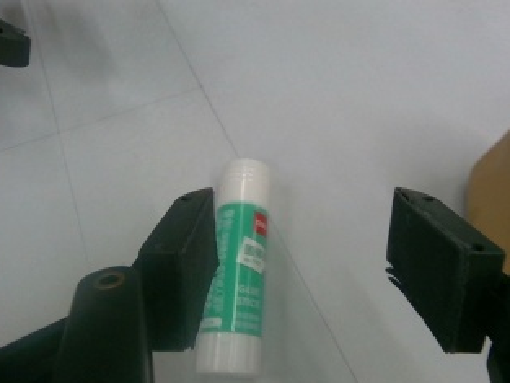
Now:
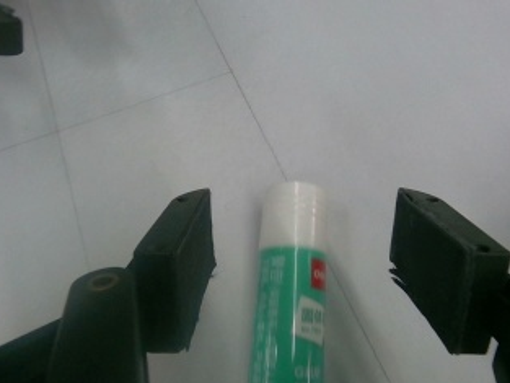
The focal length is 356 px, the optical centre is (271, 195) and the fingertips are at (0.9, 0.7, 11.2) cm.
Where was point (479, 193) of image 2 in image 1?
[394, 171]
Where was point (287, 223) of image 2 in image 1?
[235, 187]
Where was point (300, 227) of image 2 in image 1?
[246, 190]
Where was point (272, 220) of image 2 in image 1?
[226, 187]
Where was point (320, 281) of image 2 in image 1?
[263, 229]
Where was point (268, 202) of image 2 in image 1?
[223, 175]
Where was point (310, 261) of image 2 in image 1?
[254, 215]
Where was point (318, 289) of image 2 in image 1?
[260, 234]
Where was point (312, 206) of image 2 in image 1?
[258, 175]
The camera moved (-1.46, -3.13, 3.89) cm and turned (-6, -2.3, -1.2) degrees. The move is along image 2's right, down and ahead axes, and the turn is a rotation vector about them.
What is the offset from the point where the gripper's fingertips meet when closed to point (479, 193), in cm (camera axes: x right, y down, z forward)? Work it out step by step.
Same point in image 1: (394, 171)
Lens distortion: small
Corrected for the turn = (394, 171) rotated by (6, 2.3, 1.2) degrees = (413, 135)
Parallax in x = 413 - 479 = -66 px
Pixels from centre = 413 - 271 = 142 px
Depth = (focal length · move right - pixels from centre · move ahead) / parallax = (356 · (-1.46) - 142 · 3.89) / (-66) = (-519.76 - 552.38) / (-66) = -1072.14 / (-66) = 16.2 cm
Right of the camera = (x - centre x) · depth / focal length = (479 - 271) · 16.2 / 356 = 9.5 cm
Down from the camera = (y - centre y) · depth / focal length = (193 - 195) · 16.2 / 356 = -0.1 cm
Offset = (right, down, depth) - fingertips = (9.5, -0.1, 16.2) - (0.9, 0.7, 11.2) = (8.6, -0.8, 5.0) cm
Would closing now pinch that exact spot? no
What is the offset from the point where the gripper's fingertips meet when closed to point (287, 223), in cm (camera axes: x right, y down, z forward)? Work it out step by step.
Same point in image 1: (235, 187)
Lens distortion: small
Corrected for the turn = (235, 187) rotated by (6, 2.3, 1.2) degrees = (250, 149)
Parallax in y = 149 - 223 = -74 px
Pixels from centre = 149 - 195 = -46 px
Depth = (focal length · move down - pixels from centre · move ahead) / parallax = (356 · (-3.13) - (-46) · 3.89) / (-74) = (-1114.28 - (-178.94)) / (-74) = -935.34 / (-74) = 12.6 cm
Right of the camera = (x - centre x) · depth / focal length = (287 - 271) · 12.6 / 356 = 0.6 cm
Down from the camera = (y - centre y) · depth / focal length = (223 - 195) · 12.6 / 356 = 1.0 cm
Offset = (right, down, depth) - fingertips = (0.6, 1.0, 12.6) - (0.9, 0.7, 11.2) = (-0.3, 0.3, 1.4) cm
Would closing now pinch that exact spot? maybe
